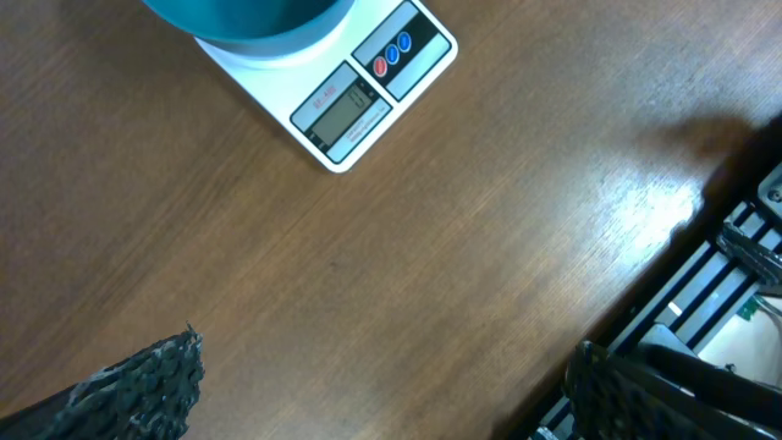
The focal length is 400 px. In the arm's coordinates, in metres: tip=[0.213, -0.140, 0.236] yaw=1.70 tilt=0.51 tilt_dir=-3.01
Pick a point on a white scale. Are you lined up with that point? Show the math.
White scale: pixel (340, 89)
Where the gripper would land: (390, 274)
Error right in the image ≈ -0.042 m
Error up in the image ≈ 0.152 m
Image right, in the arm's axes = (cos(yaw), sin(yaw)) = (cos(1.70), sin(1.70)) = (-0.129, 0.992)
Image up, in the arm's axes = (-sin(yaw), cos(yaw)) = (-0.992, -0.129)
Move = error right × image right + error up × image up = -0.042 × (-0.129, 0.992) + 0.152 × (-0.992, -0.129) = (-0.145, -0.061) m
Goal = tip + move = (0.213, -0.140) + (-0.145, -0.061) = (0.068, -0.201) m
Distance to move = √((-0.145)² + (-0.061)²) = 0.157 m
Lined up (within 0.02 m)? 0.157 ≥ 0.02, so no
